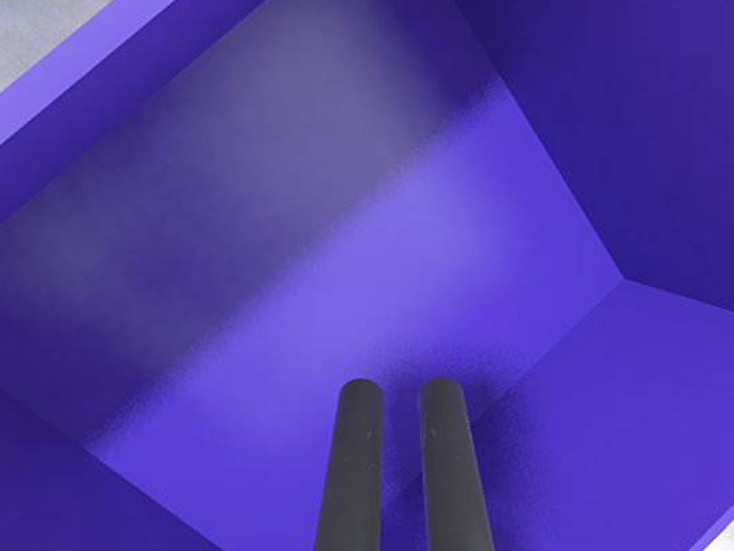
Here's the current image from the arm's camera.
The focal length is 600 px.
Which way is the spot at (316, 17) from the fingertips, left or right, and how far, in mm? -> left 20 millimeters
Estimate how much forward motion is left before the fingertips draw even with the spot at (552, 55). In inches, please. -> 2.5 inches
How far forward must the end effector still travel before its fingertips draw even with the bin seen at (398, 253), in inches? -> 2.9 inches
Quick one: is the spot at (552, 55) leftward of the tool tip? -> no
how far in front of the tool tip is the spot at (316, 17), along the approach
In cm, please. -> 7.5 centimeters
